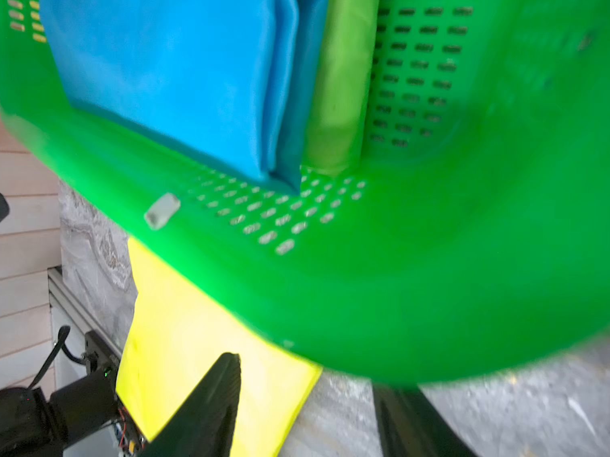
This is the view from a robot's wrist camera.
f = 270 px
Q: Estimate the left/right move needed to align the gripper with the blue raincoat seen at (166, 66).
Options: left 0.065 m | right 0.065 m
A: left 0.065 m
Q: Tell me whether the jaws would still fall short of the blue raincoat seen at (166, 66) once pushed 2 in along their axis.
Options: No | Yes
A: Yes
